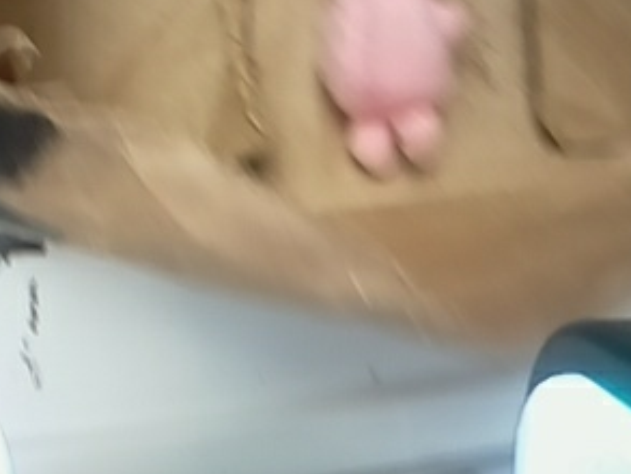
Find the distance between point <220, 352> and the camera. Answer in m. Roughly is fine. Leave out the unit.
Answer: 0.24
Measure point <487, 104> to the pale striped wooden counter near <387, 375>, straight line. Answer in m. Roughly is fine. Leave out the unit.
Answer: not in frame
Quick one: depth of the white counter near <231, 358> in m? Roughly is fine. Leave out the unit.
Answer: 0.24
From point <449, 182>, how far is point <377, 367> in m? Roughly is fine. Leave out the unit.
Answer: 0.07
